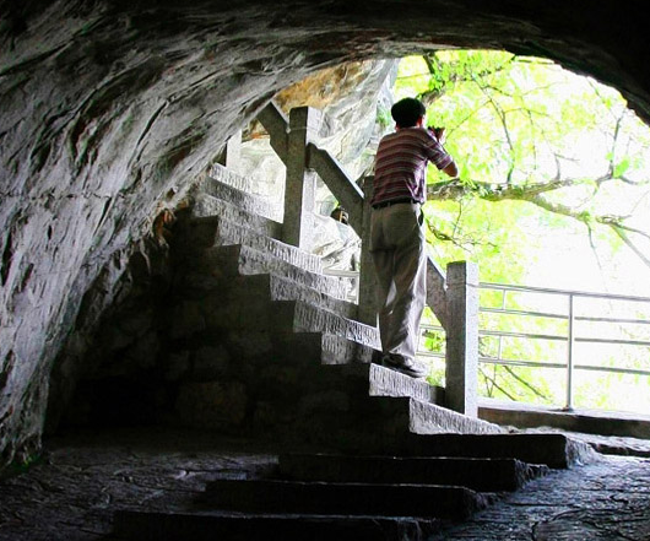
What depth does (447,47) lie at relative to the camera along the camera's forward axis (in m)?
5.42

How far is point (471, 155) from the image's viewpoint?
14.4m

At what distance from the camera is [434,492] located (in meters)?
4.90

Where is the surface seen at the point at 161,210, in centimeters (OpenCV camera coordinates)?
(-102, -37, 702)

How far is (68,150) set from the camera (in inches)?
203

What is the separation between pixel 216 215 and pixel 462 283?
1.69m

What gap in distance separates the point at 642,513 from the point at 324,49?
2633mm

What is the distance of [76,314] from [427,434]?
2177 millimetres

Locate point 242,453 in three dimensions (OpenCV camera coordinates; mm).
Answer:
(-467, 1031, 6350)

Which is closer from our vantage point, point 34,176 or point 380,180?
point 34,176

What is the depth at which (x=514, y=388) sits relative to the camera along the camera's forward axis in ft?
51.8

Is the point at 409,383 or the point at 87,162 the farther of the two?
the point at 409,383

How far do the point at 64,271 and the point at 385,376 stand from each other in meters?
1.99

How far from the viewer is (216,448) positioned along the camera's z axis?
255 inches

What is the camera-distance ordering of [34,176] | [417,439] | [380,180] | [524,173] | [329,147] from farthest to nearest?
[524,173] → [329,147] → [380,180] → [417,439] → [34,176]

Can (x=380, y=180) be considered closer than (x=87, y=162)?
No

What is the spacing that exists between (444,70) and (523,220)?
2.95m

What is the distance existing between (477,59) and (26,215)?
9.26m

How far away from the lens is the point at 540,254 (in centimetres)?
1553

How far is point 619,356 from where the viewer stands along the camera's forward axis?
58.5 feet

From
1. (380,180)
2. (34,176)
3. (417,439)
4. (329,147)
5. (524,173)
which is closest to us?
(34,176)

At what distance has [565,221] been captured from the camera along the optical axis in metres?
15.3

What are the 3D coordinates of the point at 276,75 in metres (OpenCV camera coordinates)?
(-0.26, -1.05, 6.04)
